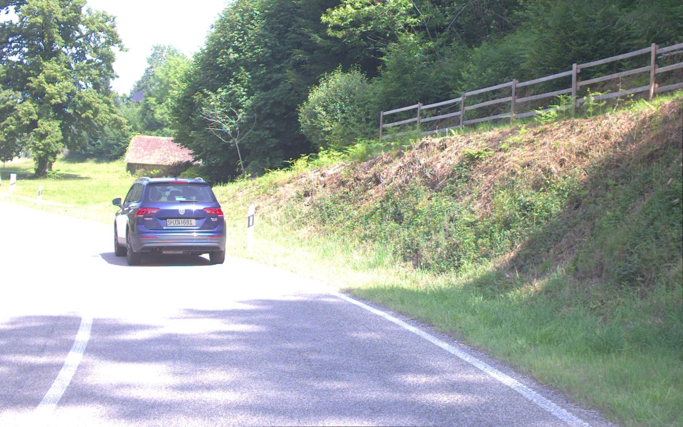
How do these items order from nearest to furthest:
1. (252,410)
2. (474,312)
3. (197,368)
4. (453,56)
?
(252,410) → (197,368) → (474,312) → (453,56)

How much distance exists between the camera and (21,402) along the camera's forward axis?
28.2 ft

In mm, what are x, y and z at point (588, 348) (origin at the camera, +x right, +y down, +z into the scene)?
(2219, 1236, 10855)

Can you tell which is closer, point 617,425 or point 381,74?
point 617,425

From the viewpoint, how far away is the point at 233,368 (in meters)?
10.1

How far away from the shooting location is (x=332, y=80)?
49.2 meters

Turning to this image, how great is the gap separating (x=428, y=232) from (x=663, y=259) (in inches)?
413

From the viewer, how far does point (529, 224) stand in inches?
802

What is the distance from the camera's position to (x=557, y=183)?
20.5 meters

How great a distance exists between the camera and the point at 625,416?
782cm

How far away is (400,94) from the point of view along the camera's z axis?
41.1 meters

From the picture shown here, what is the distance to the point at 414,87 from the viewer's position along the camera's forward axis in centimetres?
4069

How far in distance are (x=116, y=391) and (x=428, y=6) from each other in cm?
3870

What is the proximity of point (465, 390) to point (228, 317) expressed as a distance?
218 inches

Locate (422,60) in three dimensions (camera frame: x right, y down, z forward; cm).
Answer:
(280, -496, 4082)

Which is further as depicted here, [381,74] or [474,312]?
[381,74]

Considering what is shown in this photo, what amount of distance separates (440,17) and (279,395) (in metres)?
38.2

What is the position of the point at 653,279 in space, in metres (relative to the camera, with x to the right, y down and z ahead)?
(3.61, 0.80, 13.99)

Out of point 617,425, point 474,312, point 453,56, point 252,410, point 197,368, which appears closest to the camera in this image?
point 617,425

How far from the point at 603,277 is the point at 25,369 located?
794 cm

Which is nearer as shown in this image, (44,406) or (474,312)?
(44,406)

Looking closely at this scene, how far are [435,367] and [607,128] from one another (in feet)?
35.4

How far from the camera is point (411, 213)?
2653cm
